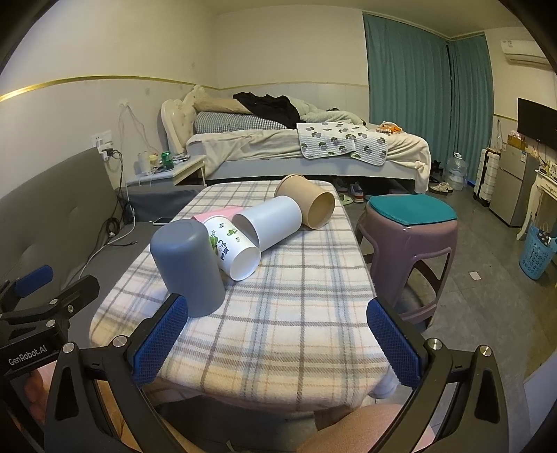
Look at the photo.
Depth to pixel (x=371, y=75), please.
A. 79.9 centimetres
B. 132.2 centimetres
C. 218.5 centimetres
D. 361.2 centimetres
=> C
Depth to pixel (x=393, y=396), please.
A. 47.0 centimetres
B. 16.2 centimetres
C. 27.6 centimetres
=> A
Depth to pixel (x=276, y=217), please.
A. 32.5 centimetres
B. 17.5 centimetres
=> A
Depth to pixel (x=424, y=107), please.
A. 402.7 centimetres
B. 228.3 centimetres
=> B
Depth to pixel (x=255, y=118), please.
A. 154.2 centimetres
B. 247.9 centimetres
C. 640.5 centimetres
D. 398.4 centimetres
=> A
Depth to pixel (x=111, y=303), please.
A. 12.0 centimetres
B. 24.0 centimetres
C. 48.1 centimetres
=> B
